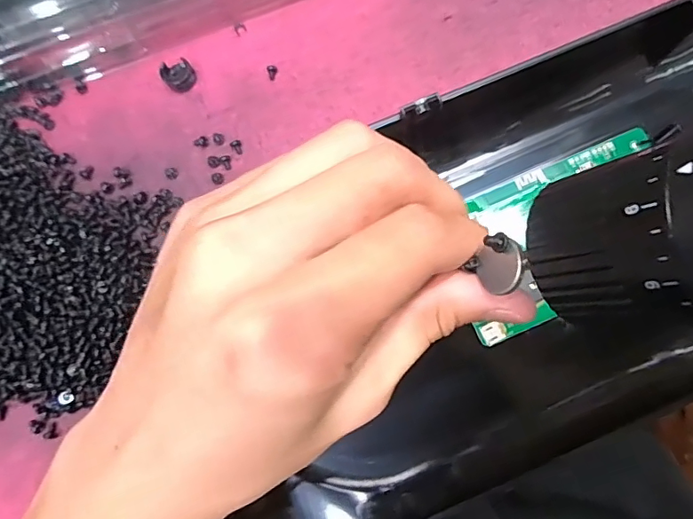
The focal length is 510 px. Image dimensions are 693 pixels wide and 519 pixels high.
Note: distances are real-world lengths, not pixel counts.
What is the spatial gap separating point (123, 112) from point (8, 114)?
0.053 m

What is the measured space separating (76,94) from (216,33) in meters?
0.074

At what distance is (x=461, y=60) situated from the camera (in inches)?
9.54

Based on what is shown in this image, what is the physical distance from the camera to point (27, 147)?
0.243 m

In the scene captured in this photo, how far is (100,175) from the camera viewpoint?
243 millimetres

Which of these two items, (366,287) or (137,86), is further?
(137,86)

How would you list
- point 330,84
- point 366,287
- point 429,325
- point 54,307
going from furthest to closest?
point 330,84 > point 54,307 > point 429,325 > point 366,287

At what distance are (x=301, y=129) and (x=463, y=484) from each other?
0.558 ft

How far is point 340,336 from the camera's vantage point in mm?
106

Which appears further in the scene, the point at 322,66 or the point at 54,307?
the point at 322,66

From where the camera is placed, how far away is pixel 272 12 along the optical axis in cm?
25.4

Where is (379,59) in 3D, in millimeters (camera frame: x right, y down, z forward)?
(16, -97, 244)

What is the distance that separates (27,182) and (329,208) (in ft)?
0.605

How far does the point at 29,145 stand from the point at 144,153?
0.168 feet

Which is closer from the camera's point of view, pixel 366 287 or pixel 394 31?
pixel 366 287

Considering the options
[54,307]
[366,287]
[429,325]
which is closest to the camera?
[366,287]

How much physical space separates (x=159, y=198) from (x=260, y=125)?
0.057 m

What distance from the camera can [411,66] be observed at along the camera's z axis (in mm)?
243

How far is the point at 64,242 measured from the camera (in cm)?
22.8

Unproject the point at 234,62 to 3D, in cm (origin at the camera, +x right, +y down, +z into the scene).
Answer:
(-5.4, -9.6, 24.9)

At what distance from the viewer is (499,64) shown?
240 millimetres

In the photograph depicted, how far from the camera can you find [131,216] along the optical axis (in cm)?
23.6

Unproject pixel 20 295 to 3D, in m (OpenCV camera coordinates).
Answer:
(-0.133, 0.014, 0.219)
